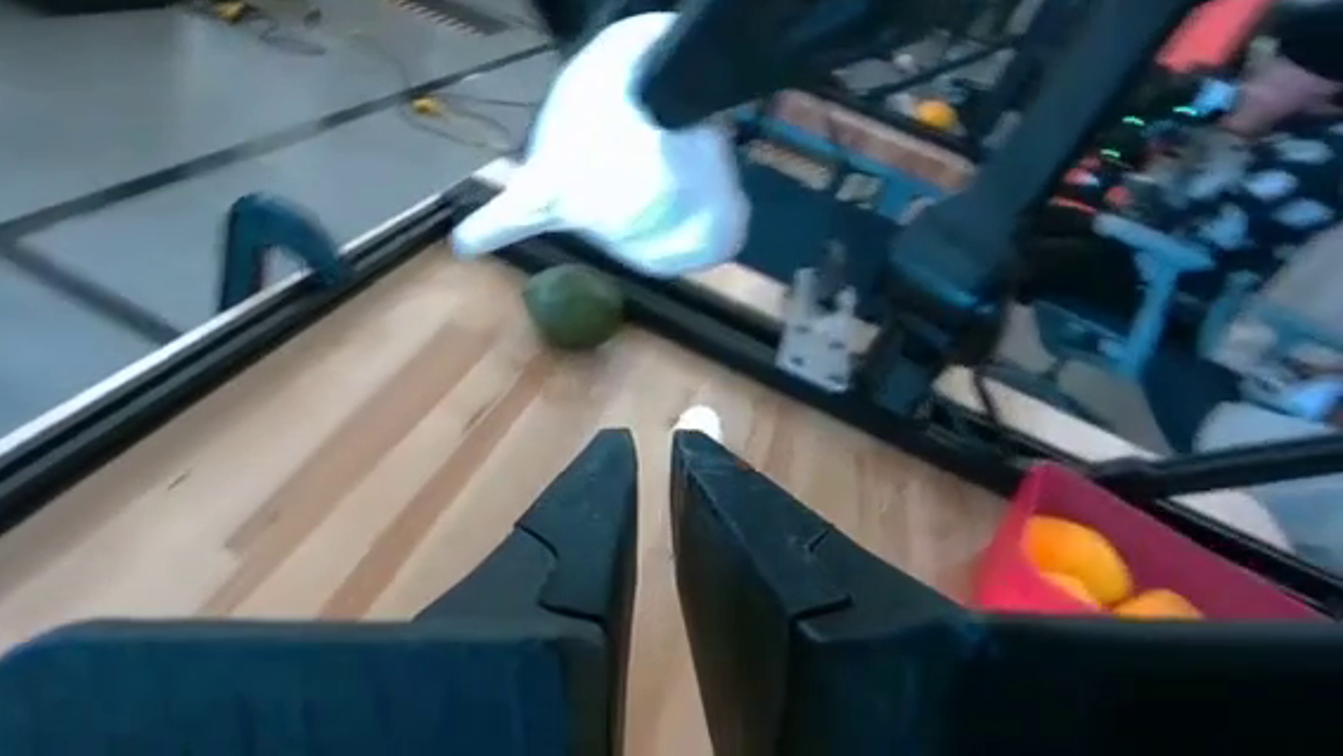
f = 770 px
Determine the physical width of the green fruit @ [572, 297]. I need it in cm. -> 6.5
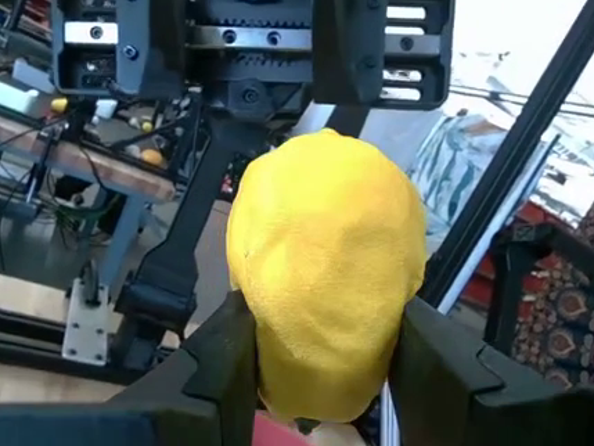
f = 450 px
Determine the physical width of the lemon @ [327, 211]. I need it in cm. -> 4.1
